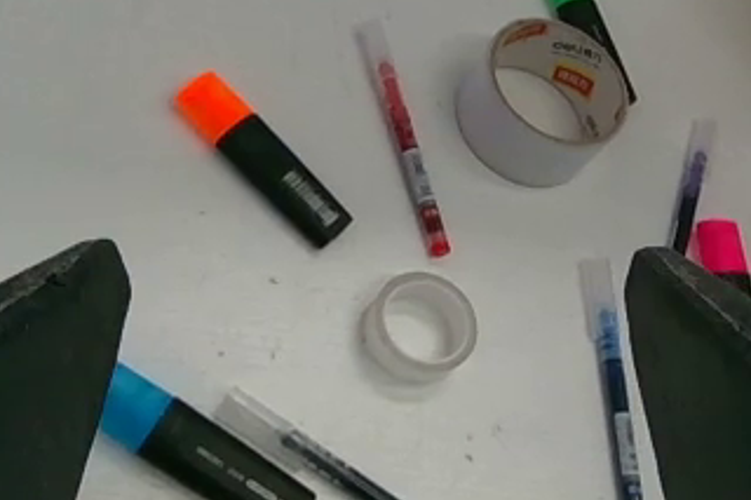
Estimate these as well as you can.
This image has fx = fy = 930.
Input: Fingertips to the orange-capped highlighter, what's the distance? Give it in inches. Roughly is fine.
Output: 12
Input: From the wrist camera view, how far is the grey tape roll at [545, 48] from the fingertips? Give it in inches. Roughly is fine.
Output: 16
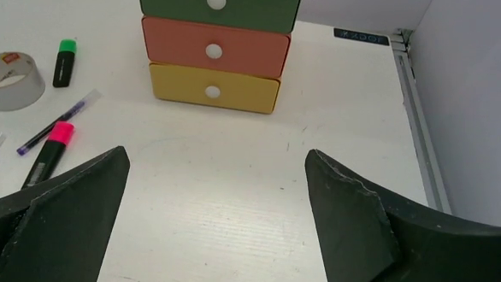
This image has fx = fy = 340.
Input: Fingertips to the highlighter at [50, 155], what's the distance? Give it in inches. Roughly is fine.
Output: 14
Input: From the wrist camera view, how far is the orange drawer at [175, 42] from the fingertips? Give it in inches. Roughly is fine.
Output: 12
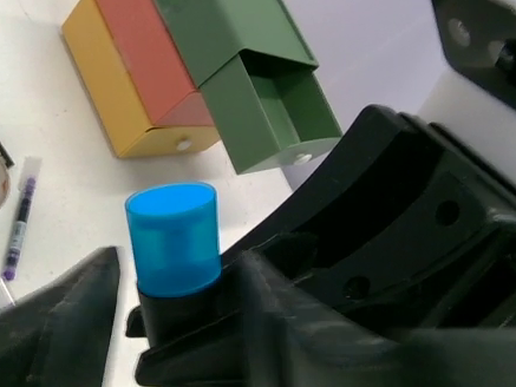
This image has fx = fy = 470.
Input: Fingertips to the purple pen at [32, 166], what's the distance? Give it in inches. Roughly is fine.
Output: 15
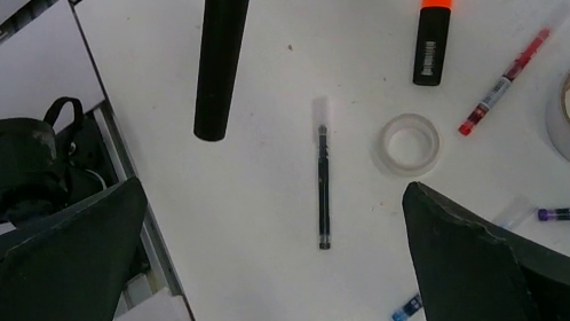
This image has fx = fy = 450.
Input: Fingertips to the red pen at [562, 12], what's the distance? Give it in inches. Roughly is fine.
Output: 14
